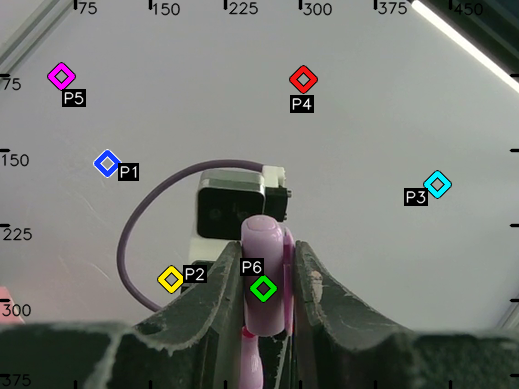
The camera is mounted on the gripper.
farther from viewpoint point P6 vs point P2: Point P2.
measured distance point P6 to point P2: 60.3cm.
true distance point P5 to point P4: 44.1cm.
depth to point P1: 72.2cm.
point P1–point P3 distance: 62.2cm.
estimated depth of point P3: 75.1cm.
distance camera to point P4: 75.0cm.
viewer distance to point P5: 73.1cm.
